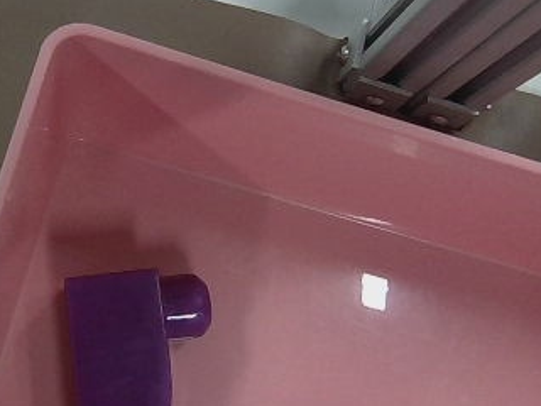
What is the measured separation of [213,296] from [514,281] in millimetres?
147

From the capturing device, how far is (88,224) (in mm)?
347

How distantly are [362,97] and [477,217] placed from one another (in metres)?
0.082

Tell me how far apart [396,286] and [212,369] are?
0.096 meters

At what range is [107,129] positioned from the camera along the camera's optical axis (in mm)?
340

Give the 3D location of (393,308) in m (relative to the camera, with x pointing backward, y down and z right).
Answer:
(-0.377, 0.049, 0.056)

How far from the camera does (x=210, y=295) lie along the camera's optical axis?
355 mm

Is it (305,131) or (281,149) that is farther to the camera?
(281,149)

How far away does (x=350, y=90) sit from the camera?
1.259 ft

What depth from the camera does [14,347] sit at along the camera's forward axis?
1.076 feet

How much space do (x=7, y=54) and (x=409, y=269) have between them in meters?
0.215

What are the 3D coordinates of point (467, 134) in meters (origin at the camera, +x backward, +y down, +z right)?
(-0.406, -0.035, 0.097)

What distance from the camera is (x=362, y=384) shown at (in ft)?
1.197

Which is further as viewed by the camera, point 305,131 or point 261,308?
point 261,308

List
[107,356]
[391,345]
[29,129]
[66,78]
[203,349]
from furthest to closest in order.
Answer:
[391,345] → [203,349] → [107,356] → [66,78] → [29,129]

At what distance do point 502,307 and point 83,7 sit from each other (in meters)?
0.247

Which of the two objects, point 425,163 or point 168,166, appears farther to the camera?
point 168,166

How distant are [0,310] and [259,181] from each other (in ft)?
0.426

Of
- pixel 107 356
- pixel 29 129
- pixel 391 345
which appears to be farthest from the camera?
pixel 391 345

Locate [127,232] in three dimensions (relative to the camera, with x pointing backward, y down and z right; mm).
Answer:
(-351, 13, -64)

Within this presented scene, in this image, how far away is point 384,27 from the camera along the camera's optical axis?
361 mm

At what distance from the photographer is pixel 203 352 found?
34.9 cm

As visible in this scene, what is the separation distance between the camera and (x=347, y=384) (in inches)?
14.29
